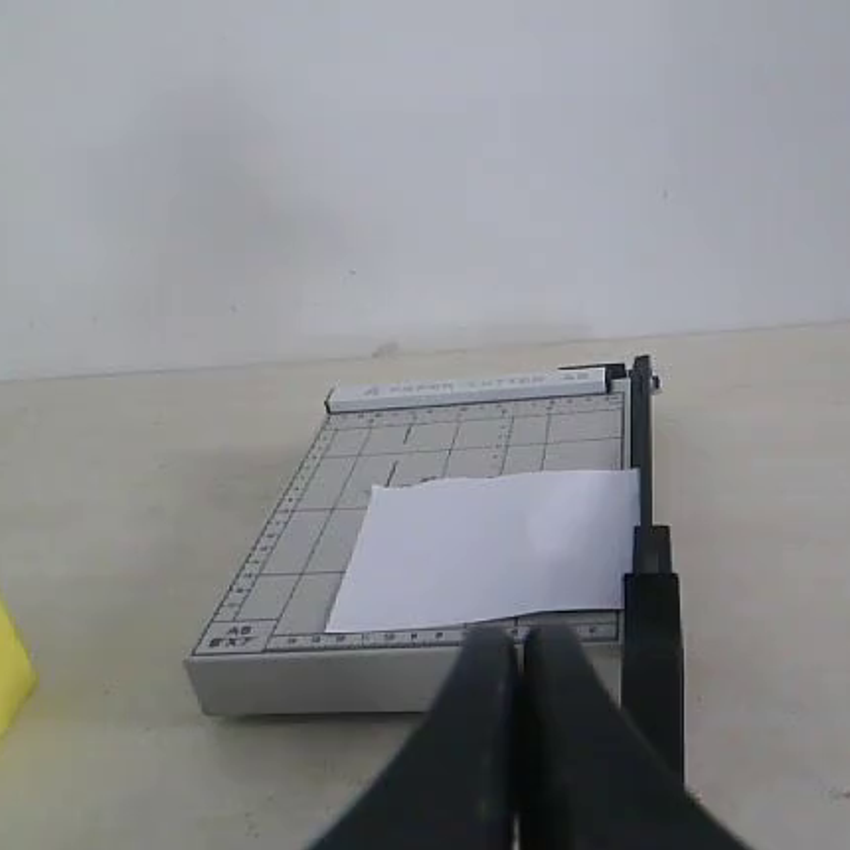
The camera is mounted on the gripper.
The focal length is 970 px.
Tell me how far the end effector's fingertips are from the trimmer board at pixel (317, 536).
A) 10.9 cm
B) 19.5 cm
C) 35.0 cm
-> C) 35.0 cm
For the blade handle at pixel (649, 655), what's the left/right correction for the gripper?
A) left 4.3 cm
B) right 4.3 cm
-> B) right 4.3 cm
Compute the distance along the gripper's forward axis from the finger tips to the blade handle at pixel (649, 655).
A) 41.5 cm
B) 17.0 cm
C) 65.0 cm
D) 26.5 cm
-> B) 17.0 cm
